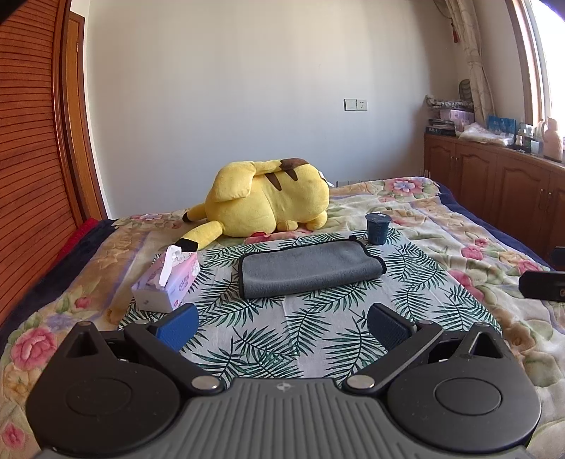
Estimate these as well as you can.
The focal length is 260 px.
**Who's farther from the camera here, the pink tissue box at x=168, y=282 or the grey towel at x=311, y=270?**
The grey towel is deeper.

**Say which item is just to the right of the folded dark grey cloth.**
The dark blue cup.

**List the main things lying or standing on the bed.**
A yellow plush toy, a pink tissue box, a folded dark grey cloth and a dark blue cup are on the bed.

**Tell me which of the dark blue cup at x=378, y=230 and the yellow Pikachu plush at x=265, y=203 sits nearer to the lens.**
Should be the dark blue cup.

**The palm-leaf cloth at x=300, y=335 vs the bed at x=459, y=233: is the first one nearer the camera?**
Yep

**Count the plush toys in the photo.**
There is one plush toy.

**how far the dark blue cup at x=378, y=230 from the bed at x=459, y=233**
Straight line: 325mm.

